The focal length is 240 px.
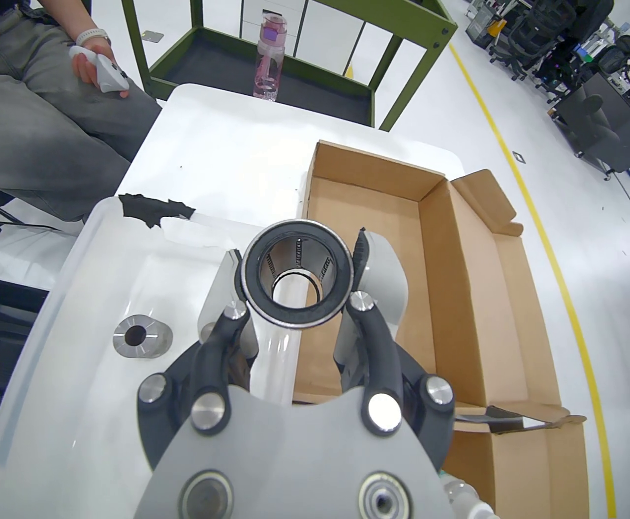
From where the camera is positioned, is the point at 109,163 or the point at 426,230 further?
the point at 109,163

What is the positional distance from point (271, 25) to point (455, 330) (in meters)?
0.775

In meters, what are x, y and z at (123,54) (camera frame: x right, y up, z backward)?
(-1.048, 1.118, -1.241)

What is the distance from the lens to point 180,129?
1.257 feet

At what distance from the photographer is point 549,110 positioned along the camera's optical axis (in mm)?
2756

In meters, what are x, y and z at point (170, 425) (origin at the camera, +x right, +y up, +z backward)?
(-0.037, -0.048, -0.061)

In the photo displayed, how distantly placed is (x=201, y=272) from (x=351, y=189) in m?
0.266

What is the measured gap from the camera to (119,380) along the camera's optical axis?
0.232 m

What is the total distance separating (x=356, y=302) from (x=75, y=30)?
0.754 m

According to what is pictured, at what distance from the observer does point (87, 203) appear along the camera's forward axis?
0.408m

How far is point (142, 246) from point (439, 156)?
563mm

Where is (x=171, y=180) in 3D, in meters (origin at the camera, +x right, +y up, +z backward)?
(-0.200, 0.102, -0.342)

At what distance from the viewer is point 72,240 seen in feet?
1.621

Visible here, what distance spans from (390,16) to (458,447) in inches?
26.84

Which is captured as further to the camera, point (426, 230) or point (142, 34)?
point (142, 34)

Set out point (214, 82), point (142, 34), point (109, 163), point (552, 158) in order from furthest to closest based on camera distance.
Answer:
1. point (552, 158)
2. point (142, 34)
3. point (214, 82)
4. point (109, 163)

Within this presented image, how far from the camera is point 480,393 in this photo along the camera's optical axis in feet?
0.778

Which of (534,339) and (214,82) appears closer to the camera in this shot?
(534,339)

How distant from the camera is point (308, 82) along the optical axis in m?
0.825

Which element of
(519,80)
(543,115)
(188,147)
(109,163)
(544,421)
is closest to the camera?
(544,421)

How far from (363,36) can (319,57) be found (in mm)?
1006

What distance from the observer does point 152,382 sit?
0.069 meters

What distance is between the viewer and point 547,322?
119.3cm
